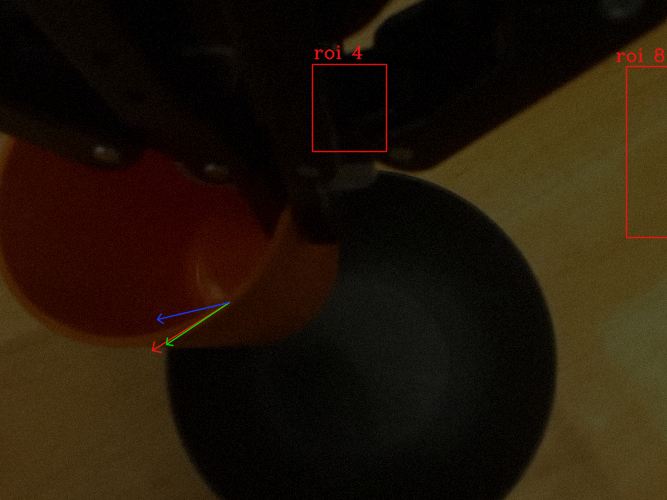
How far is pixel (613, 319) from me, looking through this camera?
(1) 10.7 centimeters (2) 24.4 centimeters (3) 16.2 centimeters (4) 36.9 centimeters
4
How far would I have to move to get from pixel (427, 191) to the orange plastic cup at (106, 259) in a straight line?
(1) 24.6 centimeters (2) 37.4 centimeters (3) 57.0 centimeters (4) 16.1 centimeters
4
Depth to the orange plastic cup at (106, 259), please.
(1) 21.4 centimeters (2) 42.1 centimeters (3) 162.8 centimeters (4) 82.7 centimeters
1
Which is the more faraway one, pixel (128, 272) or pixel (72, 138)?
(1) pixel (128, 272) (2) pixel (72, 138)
1
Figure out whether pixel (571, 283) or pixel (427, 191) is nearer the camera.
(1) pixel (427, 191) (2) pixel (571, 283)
1
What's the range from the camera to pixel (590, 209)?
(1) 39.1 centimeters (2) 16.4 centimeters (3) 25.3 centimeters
1
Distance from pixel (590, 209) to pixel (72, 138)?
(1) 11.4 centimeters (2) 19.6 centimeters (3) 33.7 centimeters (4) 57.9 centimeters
3
